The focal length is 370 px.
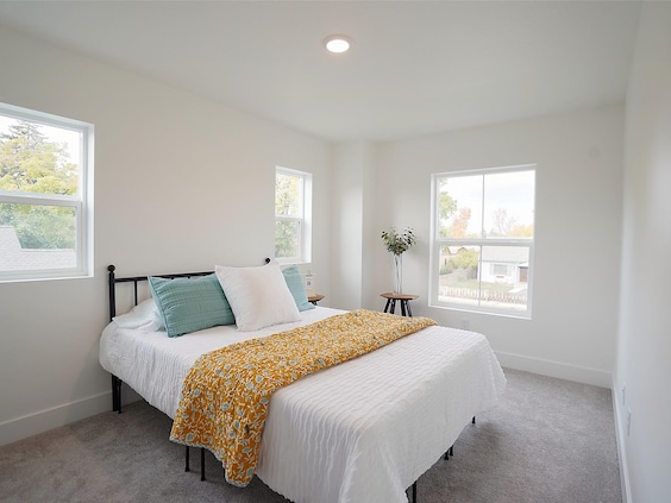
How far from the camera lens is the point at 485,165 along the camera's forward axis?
13.3ft

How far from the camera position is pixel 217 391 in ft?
5.66

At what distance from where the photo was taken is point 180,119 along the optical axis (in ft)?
10.1

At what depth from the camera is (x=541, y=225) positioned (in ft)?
12.4

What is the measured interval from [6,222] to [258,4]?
204 cm

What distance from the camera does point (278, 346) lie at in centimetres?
213

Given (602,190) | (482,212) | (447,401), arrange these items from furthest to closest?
(482,212) → (602,190) → (447,401)

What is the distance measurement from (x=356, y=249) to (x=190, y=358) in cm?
290

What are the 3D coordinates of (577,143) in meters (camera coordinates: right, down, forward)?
(2.27, -1.02, 3.59)

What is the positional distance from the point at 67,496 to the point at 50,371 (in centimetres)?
93

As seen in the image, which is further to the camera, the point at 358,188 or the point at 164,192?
the point at 358,188

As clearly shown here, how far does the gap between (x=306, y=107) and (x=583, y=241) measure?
9.54 ft

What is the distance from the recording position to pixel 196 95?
3181mm

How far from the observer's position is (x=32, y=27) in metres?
2.17

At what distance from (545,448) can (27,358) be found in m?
3.35

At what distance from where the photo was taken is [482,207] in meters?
4.19

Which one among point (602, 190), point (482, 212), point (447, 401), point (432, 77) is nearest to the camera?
point (447, 401)

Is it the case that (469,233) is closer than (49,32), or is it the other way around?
(49,32)

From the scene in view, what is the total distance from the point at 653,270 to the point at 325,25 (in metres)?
2.03

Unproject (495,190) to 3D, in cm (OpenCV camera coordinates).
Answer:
(174, -66, 412)

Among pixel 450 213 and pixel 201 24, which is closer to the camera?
pixel 201 24

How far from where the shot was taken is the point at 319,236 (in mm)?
4663

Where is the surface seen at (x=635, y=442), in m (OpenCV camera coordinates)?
(1.37, 0.87, 1.75)
